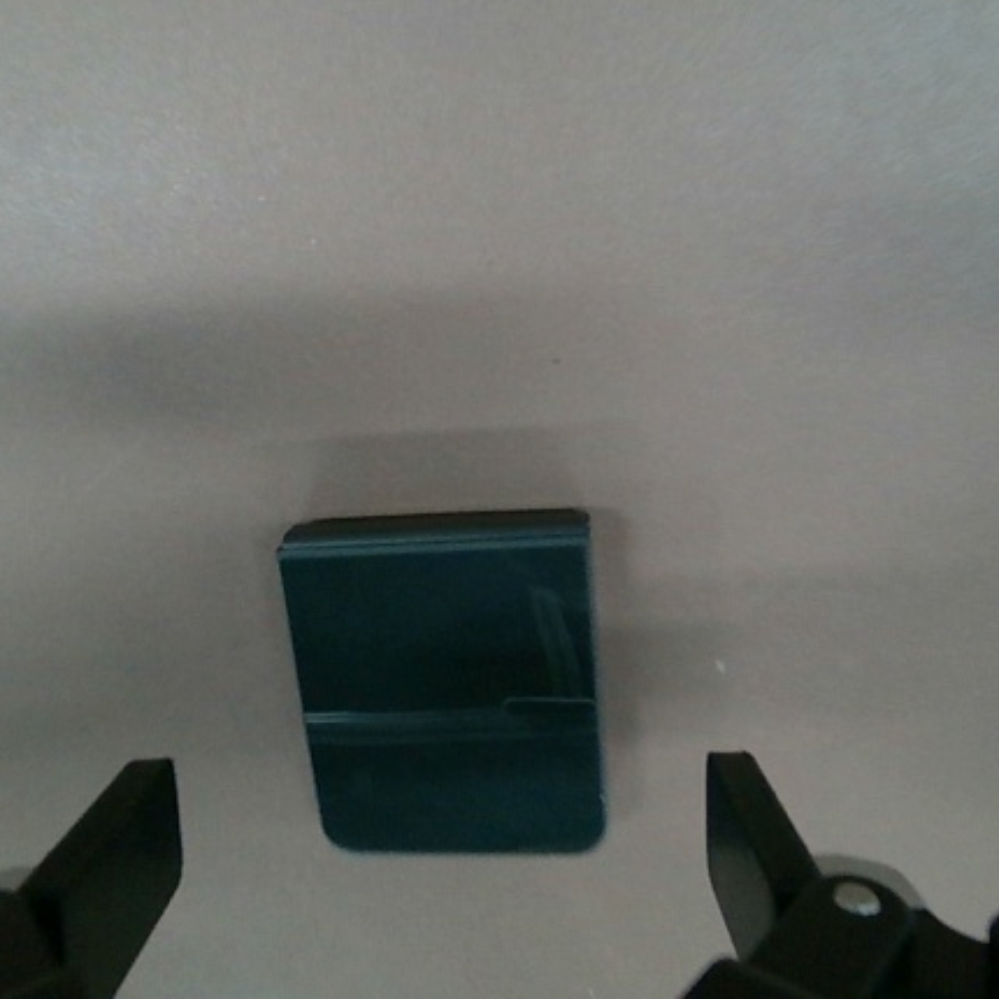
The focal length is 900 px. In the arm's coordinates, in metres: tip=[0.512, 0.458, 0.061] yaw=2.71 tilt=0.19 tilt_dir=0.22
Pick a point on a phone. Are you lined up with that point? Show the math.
Phone: at (444, 681)
Where the gripper would land: (480, 668)
Gap right in the image ≈ -0.008 m
Gap up in the image ≈ -0.004 m
Image right, in the arm's axes = (cos(yaw), sin(yaw)) = (cos(2.71), sin(2.71)) = (-0.908, 0.418)
Image up, in the arm's axes = (-sin(yaw), cos(yaw)) = (-0.418, -0.908)
Move = gap right × image right + gap up × image up = -0.008 × (-0.908, 0.418) + (-0.004) × (-0.418, -0.908) = (0.009, 0.000) m
New position = tip + move = (0.512, 0.458) + (0.009, 0.000) = (0.521, 0.458) m
Distance to move = √(0.009² + 0.000²) = 0.009 m
Lined up (within 0.02 m)? 0.009 < 0.02, so yes
